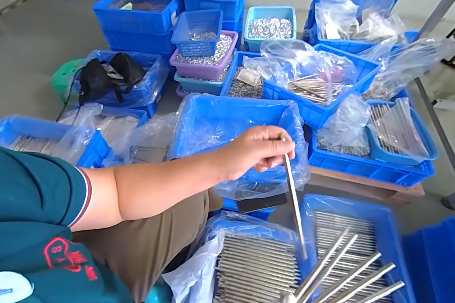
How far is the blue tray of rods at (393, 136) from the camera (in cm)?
81.0
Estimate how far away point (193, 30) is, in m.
1.053
